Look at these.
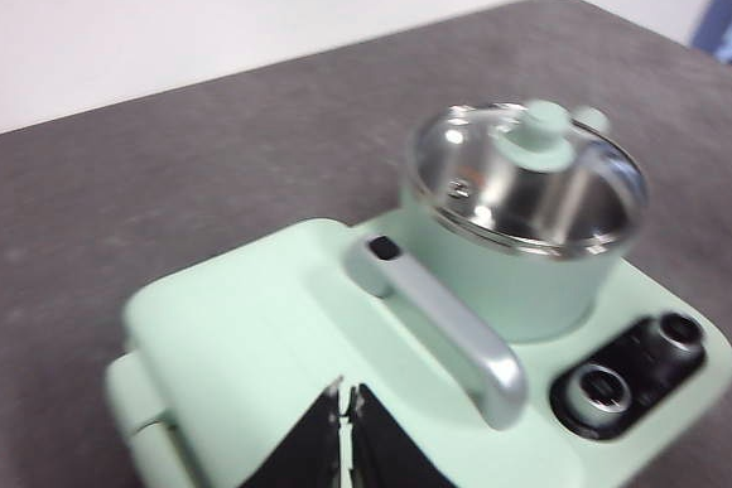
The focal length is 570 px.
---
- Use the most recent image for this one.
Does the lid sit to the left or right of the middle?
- Right
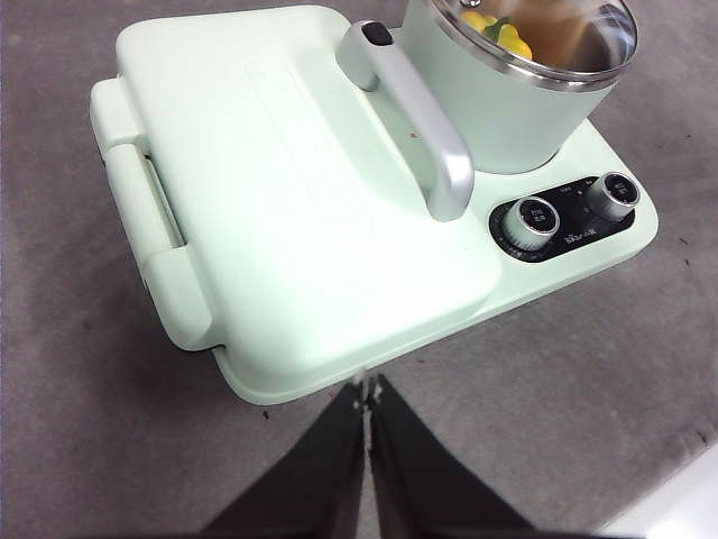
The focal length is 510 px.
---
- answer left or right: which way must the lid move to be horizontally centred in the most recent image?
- Left
